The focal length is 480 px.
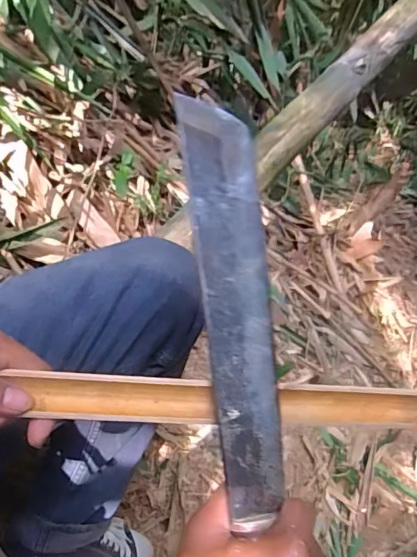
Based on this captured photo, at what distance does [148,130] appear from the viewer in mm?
1639

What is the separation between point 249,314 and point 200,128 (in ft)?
0.36

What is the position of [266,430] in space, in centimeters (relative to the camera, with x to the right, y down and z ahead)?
(3.5, 9.3, 28.3)

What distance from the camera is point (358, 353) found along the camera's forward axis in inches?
69.17

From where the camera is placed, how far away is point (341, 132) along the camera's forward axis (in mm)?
2495

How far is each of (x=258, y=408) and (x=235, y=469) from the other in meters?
0.04

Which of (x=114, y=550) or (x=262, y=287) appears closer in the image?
(x=262, y=287)

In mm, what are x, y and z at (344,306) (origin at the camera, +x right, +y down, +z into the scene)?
(456, 112, 1695)

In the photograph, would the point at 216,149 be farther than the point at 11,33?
No

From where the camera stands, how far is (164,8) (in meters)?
1.92

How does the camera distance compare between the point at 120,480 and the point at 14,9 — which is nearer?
the point at 120,480

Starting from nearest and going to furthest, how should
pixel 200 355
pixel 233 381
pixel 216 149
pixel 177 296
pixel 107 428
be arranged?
1. pixel 233 381
2. pixel 216 149
3. pixel 177 296
4. pixel 107 428
5. pixel 200 355

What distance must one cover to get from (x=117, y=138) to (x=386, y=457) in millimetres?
1207

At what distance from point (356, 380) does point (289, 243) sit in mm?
579

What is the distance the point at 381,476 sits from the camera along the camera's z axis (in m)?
1.41

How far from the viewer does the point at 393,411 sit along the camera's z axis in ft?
1.01

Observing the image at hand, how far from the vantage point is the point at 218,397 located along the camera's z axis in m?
0.27

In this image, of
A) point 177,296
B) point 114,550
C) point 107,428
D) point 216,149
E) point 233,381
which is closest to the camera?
point 233,381

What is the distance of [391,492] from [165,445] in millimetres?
781

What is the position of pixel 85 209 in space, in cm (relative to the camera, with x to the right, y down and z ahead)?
(-25.4, -12.8, 103.3)

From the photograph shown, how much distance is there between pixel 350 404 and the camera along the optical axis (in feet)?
1.00

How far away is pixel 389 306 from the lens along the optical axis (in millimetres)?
2142

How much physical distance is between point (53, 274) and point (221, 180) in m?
0.24
